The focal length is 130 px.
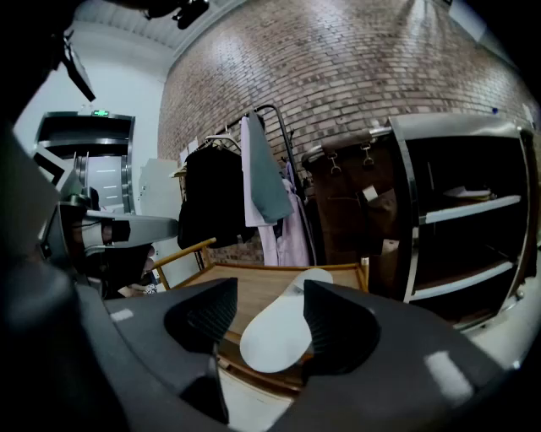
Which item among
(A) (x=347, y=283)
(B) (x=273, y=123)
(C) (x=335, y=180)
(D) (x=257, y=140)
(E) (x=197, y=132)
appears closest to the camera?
(A) (x=347, y=283)

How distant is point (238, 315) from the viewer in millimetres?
275

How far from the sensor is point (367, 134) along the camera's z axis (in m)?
0.284

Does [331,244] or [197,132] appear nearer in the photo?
[331,244]

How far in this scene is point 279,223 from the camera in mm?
620

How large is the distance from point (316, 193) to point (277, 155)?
582mm

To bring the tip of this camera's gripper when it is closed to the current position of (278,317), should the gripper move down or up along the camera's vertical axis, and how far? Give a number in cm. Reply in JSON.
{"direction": "down", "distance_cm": 15.7}

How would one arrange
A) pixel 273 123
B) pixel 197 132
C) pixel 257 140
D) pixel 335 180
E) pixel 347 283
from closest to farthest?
pixel 347 283 < pixel 335 180 < pixel 257 140 < pixel 273 123 < pixel 197 132

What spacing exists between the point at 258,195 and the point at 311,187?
0.503 meters

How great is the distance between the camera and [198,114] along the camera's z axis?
121.2cm

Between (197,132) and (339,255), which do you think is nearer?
(339,255)

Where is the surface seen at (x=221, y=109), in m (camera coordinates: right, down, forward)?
(-0.524, -1.116, 1.049)

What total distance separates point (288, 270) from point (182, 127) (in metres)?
2.215

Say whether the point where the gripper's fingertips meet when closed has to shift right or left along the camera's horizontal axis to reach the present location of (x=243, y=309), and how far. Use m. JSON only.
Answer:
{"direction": "left", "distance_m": 0.069}

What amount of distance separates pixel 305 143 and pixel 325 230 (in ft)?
2.113

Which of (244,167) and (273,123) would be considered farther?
(273,123)

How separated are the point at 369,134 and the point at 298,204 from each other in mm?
385

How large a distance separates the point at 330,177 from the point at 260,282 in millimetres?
420

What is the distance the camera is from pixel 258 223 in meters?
0.492

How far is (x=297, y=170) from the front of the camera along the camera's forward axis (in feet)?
2.776

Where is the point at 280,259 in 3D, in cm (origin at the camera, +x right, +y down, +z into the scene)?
(4.3, 21.4, 61.2)

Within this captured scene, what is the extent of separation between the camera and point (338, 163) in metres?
0.362

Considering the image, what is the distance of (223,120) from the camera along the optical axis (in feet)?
3.465

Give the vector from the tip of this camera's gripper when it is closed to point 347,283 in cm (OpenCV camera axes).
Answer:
(20.6, 12.4, 17.5)

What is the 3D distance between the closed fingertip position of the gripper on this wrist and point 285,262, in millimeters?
498

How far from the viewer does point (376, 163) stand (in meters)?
0.309

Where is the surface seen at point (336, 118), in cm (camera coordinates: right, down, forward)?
(42.5, -63.7, 65.8)
